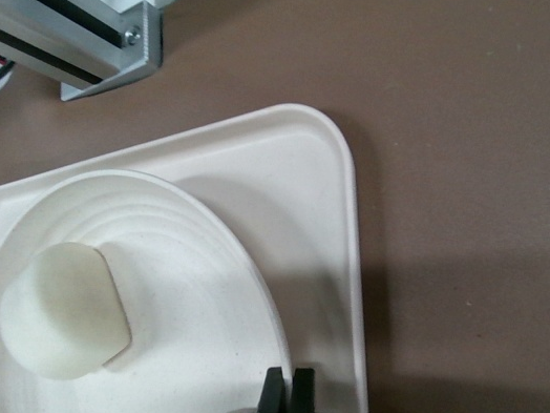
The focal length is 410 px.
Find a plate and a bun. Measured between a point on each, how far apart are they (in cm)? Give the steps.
Plate: at (199, 303), depth ≈ 19.3 cm
Bun: at (63, 309), depth ≈ 18.8 cm
Gap in the image plane ≈ 6.3 cm
Depth gap = 19.3 - 18.8 = 0.5 cm
Total distance = sqrt(gap in the image plane^2 + depth gap^2) = sqrt(6.3^2 + 0.5^2) = 6.3 cm
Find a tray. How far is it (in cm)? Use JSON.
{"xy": [319, 209], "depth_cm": 17.4}
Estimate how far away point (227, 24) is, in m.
0.215
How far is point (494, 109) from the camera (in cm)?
15.0
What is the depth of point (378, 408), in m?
0.158
